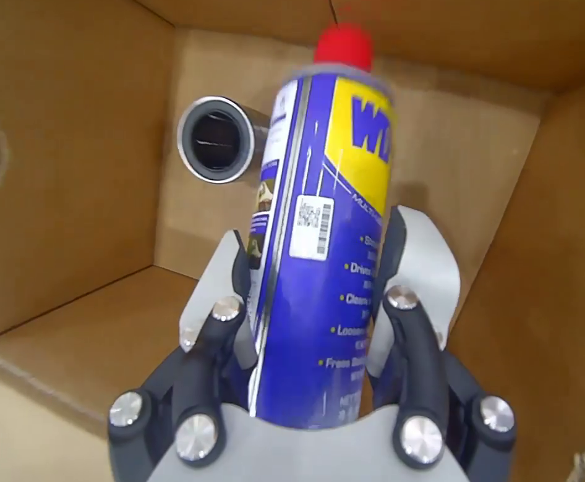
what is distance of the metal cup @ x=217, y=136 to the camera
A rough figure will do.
Roughly 0.19 m.
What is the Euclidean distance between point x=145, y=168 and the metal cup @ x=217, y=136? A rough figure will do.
roughly 0.10 m
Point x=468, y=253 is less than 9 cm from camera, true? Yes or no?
No.
